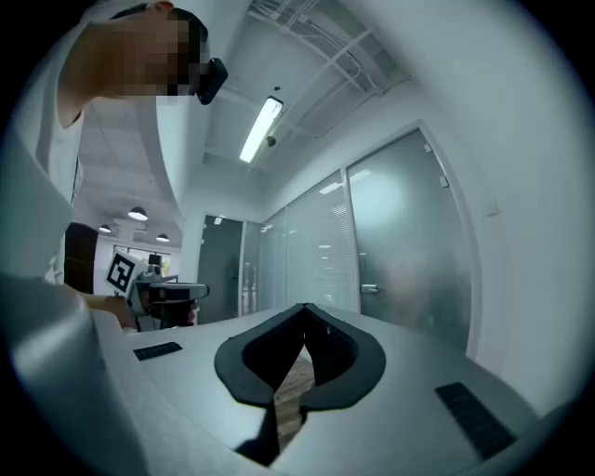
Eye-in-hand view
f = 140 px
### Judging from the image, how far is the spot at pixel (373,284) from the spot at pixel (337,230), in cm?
Around 63.2 cm, point to point.

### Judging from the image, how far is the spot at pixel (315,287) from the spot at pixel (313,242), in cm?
Around 54.3 cm, point to point.

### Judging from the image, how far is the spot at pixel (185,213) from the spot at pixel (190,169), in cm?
Around 86.9 cm, point to point.

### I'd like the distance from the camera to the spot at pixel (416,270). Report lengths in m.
0.801 m from the camera.

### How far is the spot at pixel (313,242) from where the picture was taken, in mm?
Close to 1700 mm.

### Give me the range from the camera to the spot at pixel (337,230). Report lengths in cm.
Its depth is about 142.8 cm.

